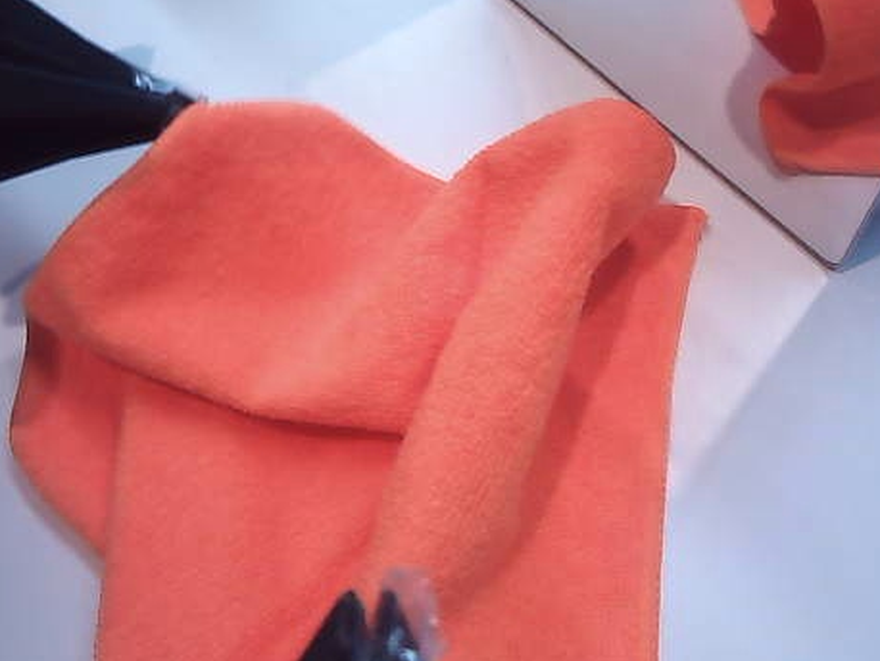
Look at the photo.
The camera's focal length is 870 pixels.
the cloth at [321, 366] lateral offset from the gripper axis (inches; count right as positive) = -1.4
the cloth at [321, 366] ahead of fingertips along the tool axis (inches) = 5.9
